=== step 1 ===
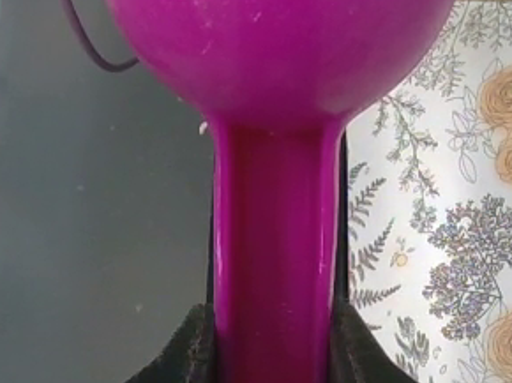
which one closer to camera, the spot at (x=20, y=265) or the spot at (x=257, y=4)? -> the spot at (x=257, y=4)
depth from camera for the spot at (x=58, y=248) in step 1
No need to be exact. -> 66 cm
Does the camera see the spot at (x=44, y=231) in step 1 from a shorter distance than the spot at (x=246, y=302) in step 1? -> nope
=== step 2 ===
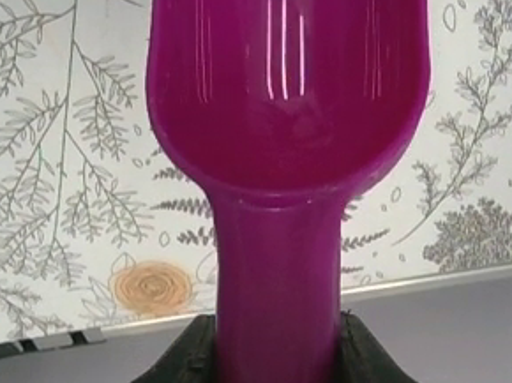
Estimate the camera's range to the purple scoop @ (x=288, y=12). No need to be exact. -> 14 cm
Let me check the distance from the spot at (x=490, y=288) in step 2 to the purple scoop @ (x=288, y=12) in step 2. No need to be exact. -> 30 cm
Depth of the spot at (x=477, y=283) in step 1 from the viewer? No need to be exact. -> 39 cm
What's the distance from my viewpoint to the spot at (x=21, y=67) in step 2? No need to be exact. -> 26 cm
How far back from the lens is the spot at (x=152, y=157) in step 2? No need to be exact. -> 30 cm
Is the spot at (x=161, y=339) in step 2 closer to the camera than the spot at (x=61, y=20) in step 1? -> yep
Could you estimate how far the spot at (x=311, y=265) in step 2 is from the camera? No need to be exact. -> 12 cm
